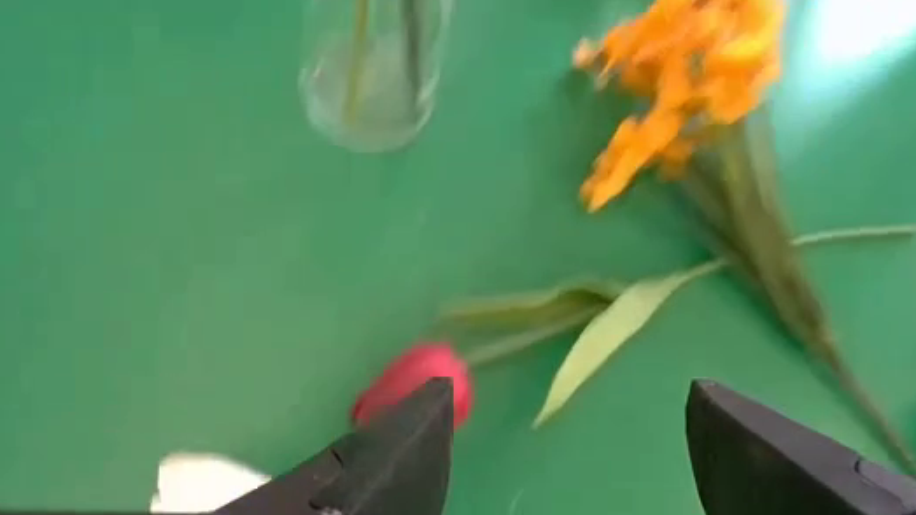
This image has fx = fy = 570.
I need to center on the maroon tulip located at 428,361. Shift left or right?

left

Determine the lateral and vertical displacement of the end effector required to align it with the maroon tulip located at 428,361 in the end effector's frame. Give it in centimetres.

left by 3.9 cm / down by 4.0 cm

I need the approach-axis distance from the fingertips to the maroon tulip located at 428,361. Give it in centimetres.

10.2 cm

